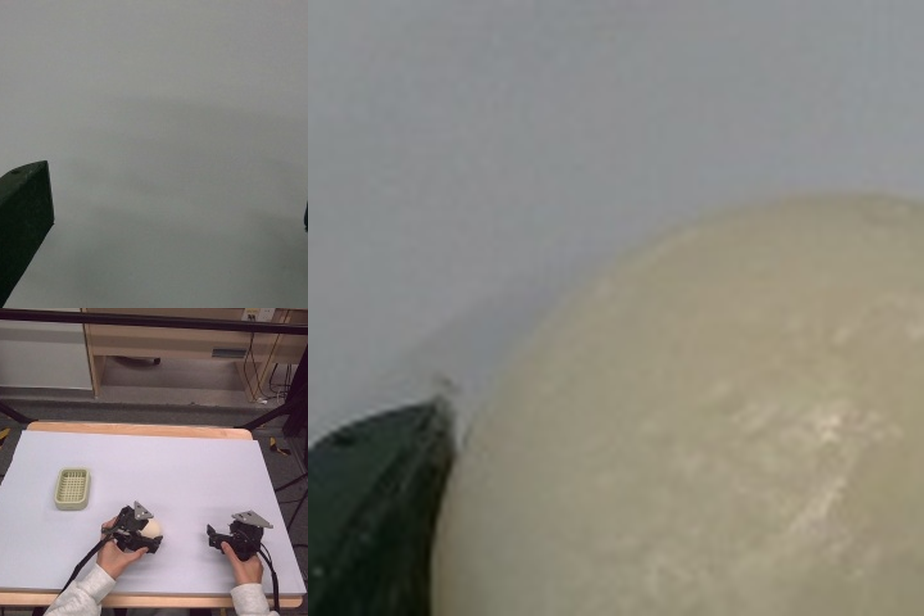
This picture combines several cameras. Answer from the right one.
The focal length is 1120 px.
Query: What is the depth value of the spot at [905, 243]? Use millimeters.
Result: 84 mm
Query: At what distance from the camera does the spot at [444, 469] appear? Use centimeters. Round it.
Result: 9 cm
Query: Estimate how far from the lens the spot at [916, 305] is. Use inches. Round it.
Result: 3 in
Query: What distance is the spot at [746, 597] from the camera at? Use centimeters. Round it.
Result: 7 cm
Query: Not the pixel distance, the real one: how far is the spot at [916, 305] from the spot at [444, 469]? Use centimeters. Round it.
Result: 4 cm
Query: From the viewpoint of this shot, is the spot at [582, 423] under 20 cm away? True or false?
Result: true
